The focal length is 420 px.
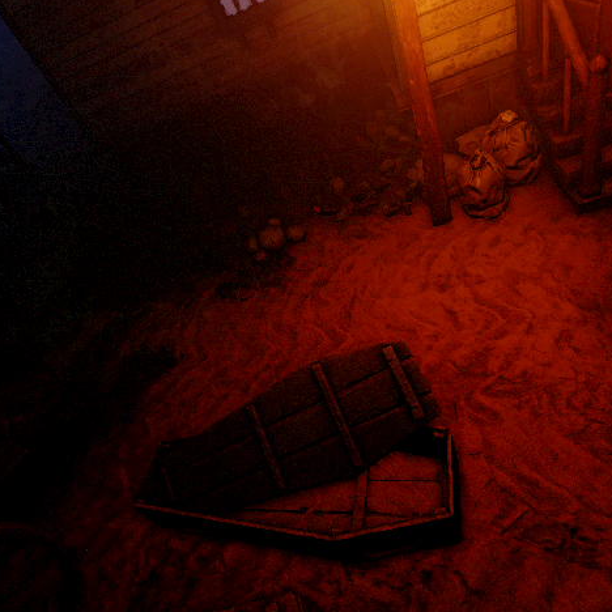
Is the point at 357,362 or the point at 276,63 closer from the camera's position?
the point at 357,362

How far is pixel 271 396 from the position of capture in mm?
2618

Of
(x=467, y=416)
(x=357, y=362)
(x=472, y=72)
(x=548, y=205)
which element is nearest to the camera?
(x=357, y=362)

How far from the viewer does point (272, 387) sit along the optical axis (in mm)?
2623

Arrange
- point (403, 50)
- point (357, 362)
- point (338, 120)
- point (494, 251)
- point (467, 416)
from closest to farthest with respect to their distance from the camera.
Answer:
point (357, 362), point (467, 416), point (403, 50), point (494, 251), point (338, 120)

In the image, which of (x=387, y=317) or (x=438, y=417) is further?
(x=387, y=317)

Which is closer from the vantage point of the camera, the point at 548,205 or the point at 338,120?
the point at 548,205

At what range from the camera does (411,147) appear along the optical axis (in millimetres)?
5379

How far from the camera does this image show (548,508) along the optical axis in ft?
6.66

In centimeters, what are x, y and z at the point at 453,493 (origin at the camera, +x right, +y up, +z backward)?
(72, -92, -194)

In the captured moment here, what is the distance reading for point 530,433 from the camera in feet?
7.75

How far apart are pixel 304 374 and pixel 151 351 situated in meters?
2.46

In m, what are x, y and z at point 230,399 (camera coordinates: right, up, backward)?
(-0.63, -0.80, -3.53)

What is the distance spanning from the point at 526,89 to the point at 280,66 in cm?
520

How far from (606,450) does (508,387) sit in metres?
0.65

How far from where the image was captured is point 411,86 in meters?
3.58

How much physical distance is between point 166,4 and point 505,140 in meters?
6.64

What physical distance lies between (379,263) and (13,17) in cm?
828

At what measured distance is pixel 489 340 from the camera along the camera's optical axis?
298 cm

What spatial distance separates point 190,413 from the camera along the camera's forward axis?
3585 mm

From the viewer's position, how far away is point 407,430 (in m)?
2.25

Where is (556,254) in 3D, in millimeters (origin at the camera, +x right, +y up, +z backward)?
(2061, 413, -3374)

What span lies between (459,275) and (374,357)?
166cm
